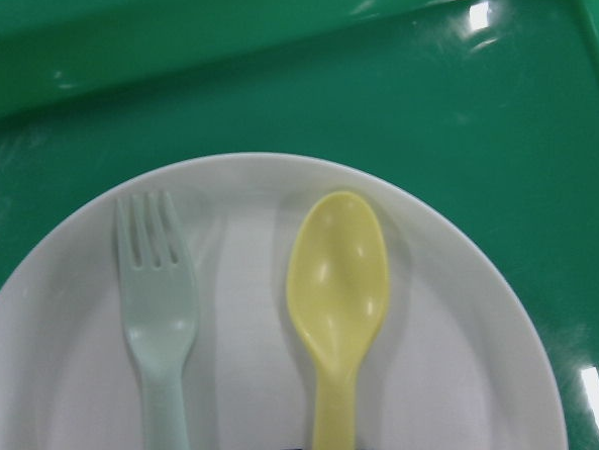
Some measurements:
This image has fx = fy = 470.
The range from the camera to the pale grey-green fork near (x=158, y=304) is 6.0 inches.
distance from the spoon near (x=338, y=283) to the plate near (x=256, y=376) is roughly 1.6 inches
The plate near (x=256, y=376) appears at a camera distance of 6.1 inches.
